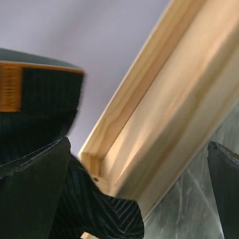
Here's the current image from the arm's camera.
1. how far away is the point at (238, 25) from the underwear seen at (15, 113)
17.9 cm
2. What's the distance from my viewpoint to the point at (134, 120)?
43.6 cm
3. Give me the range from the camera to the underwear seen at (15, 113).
15.8 cm
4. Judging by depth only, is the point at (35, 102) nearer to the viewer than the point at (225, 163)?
Nope
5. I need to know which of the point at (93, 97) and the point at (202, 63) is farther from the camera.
The point at (93, 97)
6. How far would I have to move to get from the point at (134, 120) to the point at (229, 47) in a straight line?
26.0 cm
